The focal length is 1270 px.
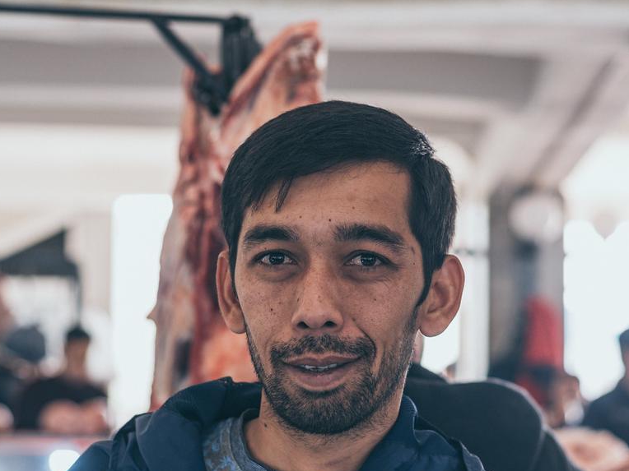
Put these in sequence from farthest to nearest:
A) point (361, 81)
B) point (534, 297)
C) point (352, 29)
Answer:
point (534, 297)
point (361, 81)
point (352, 29)

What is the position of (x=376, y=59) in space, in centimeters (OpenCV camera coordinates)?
(35, -100, 720)

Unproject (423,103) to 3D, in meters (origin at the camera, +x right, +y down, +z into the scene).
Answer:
(0.64, -0.77, 7.43)

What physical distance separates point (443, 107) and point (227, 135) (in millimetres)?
5371

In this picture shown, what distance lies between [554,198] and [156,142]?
2986 mm

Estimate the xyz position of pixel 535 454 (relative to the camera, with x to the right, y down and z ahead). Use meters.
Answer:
(0.30, 0.30, 1.73)

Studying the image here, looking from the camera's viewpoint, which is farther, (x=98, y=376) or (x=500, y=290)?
(x=98, y=376)

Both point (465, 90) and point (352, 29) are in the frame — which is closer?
point (352, 29)

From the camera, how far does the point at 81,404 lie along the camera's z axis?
603 cm

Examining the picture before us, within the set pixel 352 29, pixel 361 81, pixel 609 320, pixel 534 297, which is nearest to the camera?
pixel 352 29

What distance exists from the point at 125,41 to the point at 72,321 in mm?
6826

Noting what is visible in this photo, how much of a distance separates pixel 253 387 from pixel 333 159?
328mm

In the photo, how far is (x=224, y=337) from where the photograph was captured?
2.13 metres

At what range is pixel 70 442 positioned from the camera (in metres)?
4.79

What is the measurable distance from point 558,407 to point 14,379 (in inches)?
128

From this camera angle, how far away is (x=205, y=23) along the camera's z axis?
2.09 m

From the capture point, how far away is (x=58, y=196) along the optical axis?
448 inches

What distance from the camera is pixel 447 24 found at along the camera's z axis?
17.3ft

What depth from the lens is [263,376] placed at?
1235 millimetres

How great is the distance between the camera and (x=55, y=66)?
273 inches

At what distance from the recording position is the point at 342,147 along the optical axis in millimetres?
1226

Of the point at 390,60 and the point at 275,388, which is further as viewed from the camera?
the point at 390,60

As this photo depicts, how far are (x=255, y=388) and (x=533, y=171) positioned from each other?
7644 mm
